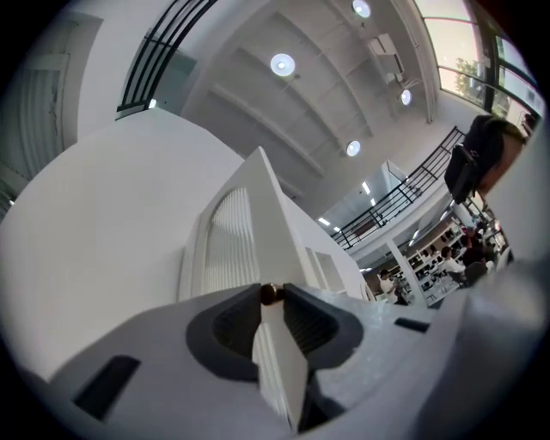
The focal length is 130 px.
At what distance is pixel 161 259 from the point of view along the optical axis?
39.2 cm

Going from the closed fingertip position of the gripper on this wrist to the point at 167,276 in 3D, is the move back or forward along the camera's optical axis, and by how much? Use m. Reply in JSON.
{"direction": "forward", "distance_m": 0.262}

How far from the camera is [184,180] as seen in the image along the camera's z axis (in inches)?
28.63

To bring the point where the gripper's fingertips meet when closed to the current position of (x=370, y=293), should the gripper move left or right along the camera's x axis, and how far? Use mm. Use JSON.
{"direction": "right", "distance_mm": 1774}

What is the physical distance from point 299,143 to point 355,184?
308.3 centimetres

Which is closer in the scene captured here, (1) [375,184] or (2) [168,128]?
(2) [168,128]

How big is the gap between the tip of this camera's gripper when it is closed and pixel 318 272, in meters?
0.723

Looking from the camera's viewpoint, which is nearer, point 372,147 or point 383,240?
point 383,240

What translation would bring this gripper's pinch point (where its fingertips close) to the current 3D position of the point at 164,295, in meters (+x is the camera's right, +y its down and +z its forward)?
(-0.388, 0.205, 0.215)

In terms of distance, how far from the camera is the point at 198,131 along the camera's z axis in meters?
1.331

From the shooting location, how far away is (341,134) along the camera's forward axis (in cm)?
406.6

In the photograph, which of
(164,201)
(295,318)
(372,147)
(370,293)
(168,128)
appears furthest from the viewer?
(372,147)

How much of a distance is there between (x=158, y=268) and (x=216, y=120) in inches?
178.06

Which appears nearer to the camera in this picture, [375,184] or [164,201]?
[164,201]

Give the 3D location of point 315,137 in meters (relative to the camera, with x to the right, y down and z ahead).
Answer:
(1.514, -3.099, 4.288)

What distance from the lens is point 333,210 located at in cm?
632.6

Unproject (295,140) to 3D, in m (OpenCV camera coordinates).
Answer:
(0.723, -2.940, 4.313)

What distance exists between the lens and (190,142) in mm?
1065

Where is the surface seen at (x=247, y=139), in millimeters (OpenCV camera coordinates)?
(-964, -2726, 3921)

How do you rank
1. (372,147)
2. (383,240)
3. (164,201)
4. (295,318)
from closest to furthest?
1. (295,318)
2. (164,201)
3. (383,240)
4. (372,147)

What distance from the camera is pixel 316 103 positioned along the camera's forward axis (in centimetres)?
329.1

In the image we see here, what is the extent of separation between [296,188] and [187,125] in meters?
5.187

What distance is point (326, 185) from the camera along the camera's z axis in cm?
581.1

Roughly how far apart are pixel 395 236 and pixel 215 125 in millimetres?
6840

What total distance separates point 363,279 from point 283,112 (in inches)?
202.87

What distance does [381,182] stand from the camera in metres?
5.569

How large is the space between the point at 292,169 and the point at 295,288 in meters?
5.575
